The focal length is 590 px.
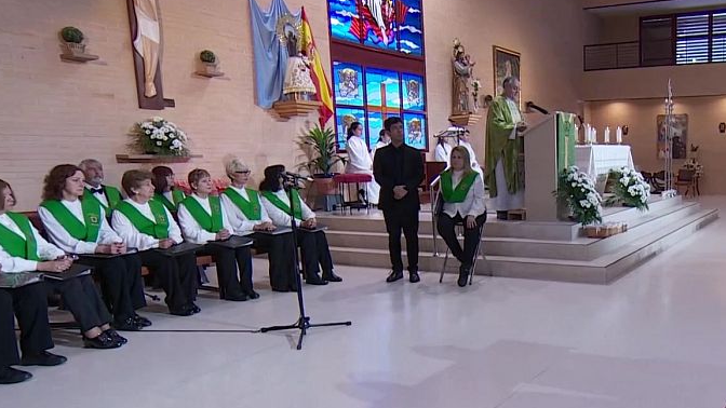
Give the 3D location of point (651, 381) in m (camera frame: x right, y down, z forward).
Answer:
(1.50, 0.92, 3.07)

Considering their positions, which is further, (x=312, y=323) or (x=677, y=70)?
(x=677, y=70)

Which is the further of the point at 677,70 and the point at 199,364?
the point at 677,70

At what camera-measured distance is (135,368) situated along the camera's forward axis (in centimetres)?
365

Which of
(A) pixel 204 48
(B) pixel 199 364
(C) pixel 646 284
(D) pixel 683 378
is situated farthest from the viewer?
(A) pixel 204 48

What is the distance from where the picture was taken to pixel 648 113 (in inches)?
631

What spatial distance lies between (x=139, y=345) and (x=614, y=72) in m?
15.3

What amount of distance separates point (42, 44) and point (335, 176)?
380 centimetres

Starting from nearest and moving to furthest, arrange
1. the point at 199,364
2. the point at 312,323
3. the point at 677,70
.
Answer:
the point at 199,364, the point at 312,323, the point at 677,70

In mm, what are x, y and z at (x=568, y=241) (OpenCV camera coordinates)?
(2063, 373, 5917)

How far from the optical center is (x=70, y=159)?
19.5ft

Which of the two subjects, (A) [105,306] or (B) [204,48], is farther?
(B) [204,48]

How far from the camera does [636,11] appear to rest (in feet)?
54.9

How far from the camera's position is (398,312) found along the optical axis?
4.63m

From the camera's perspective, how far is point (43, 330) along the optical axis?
373 centimetres

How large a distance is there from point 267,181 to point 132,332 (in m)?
2.34

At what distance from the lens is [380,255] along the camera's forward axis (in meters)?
6.57

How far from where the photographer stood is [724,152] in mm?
15111

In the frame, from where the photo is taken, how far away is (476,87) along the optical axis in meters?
12.0

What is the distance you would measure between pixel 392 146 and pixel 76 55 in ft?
10.6

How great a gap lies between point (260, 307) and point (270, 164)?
343 centimetres

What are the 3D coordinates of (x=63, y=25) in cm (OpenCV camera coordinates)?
(-294, -175, 585)

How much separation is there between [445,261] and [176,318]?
250 centimetres
